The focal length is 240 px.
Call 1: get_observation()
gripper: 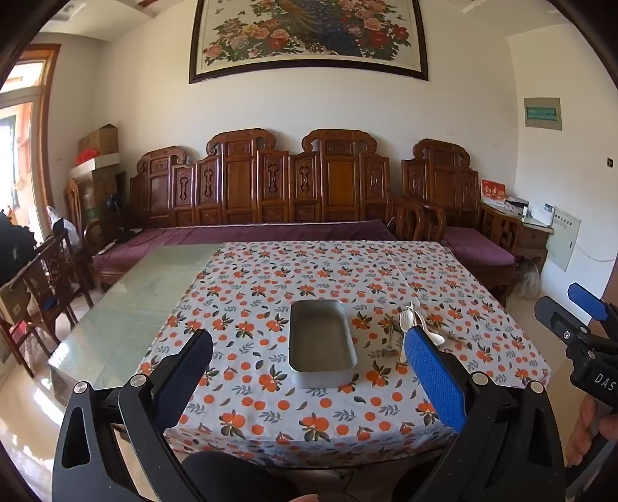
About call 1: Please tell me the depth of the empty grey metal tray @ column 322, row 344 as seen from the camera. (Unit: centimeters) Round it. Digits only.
49
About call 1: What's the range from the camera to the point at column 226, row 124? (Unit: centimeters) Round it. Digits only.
145
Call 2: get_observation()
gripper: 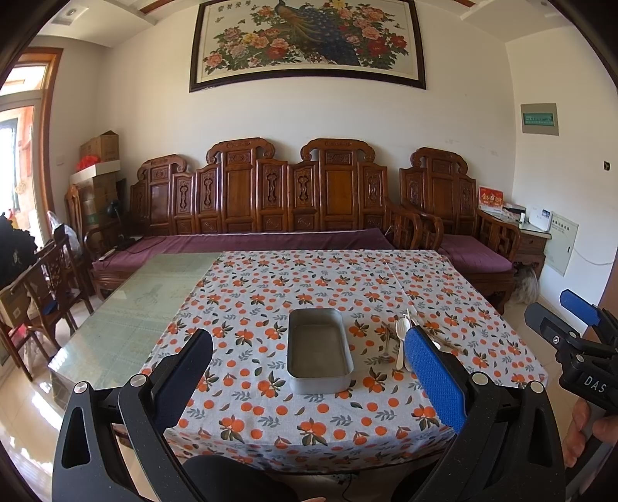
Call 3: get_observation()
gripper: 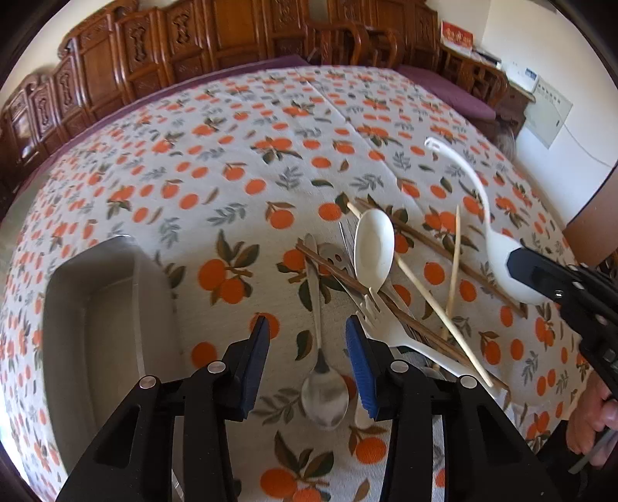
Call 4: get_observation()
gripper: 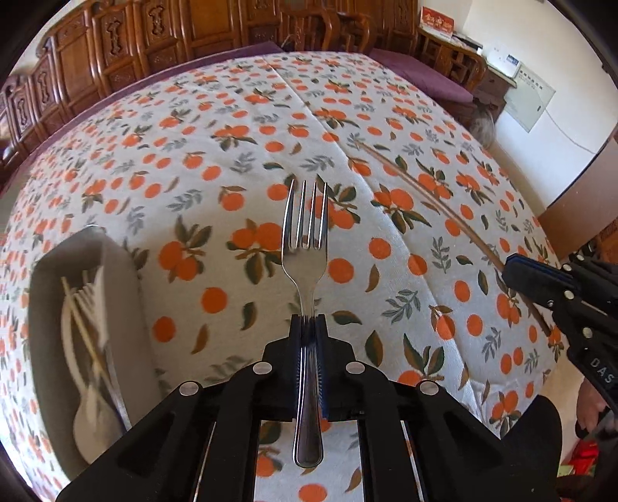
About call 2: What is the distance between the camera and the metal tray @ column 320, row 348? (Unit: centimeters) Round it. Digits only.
51
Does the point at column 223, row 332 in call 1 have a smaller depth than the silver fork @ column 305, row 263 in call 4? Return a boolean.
false
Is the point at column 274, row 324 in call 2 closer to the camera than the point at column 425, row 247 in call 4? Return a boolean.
false
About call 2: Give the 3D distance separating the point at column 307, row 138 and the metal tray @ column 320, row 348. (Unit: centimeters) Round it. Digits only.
148
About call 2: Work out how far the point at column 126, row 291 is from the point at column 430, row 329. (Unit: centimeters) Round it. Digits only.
102
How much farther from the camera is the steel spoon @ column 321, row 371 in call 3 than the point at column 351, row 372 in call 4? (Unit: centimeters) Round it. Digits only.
7
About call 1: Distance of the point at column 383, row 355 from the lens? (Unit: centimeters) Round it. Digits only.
46
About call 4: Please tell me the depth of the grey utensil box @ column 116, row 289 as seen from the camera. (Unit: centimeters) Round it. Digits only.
13
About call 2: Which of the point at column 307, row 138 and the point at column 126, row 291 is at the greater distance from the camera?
point at column 307, row 138
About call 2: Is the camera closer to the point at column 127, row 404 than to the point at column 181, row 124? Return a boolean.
true
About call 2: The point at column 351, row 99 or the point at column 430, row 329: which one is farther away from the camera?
point at column 351, row 99
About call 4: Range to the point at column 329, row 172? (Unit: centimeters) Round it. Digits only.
23
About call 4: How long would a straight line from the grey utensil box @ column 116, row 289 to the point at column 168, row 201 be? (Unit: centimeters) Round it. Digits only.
11
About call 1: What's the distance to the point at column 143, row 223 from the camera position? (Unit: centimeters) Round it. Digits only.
163
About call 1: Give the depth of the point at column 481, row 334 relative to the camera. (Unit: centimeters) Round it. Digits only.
47
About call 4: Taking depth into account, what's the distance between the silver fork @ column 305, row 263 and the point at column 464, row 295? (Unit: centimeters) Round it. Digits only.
15
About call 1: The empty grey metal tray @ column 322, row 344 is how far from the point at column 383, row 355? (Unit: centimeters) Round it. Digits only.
13
